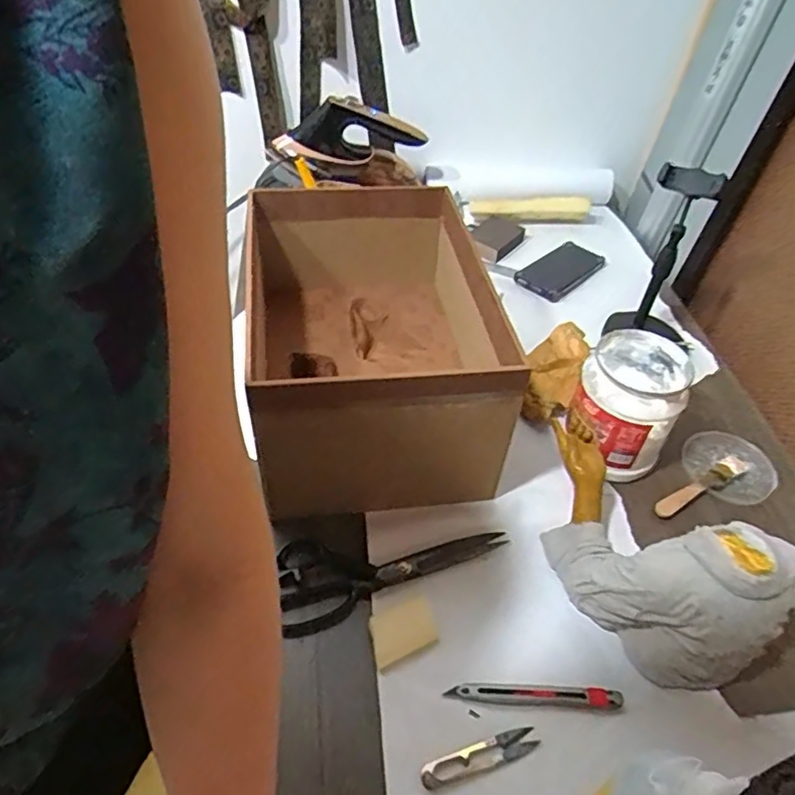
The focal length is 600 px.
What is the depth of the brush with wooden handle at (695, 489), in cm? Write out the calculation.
Edge pixels: (654, 513), (741, 461)
Real size across the line of sight ≈ 12.0 cm
Size in the image = √((741 − 654)² + (513 − 461)²) = 101 px
Depth = focal length × real size / size in the image = 600 × 12.0 / 101 = 71.3 cm
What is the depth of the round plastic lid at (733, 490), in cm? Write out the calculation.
Edge pixels: (687, 439), (770, 494)
Real size across the line of sight ≈ 12.2 cm
Size in the image = √((770 − 687)² + (494 − 439)²) = 100 px
Depth = focal length × real size / size in the image = 600 × 12.2 / 100 = 73.2 cm
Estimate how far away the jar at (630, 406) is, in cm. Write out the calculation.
Edge pixels: (676, 343), (606, 478)
Real size across the line of sight ≈ 16.7 cm
Size in the image = √((676 − 606)² + (478 − 343)²) = 152 px
Depth = focal length × real size / size in the image = 600 × 16.7 / 152 = 65.9 cm
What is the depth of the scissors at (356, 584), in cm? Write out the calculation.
Edge pixels: (276, 556), (507, 542)
Real size across the line of sight ≈ 23.0 cm
Size in the image = √((507 − 276)² + (556 − 542)²) = 231 px
Depth = focal length × real size / size in the image = 600 × 23.0 / 231 = 59.7 cm
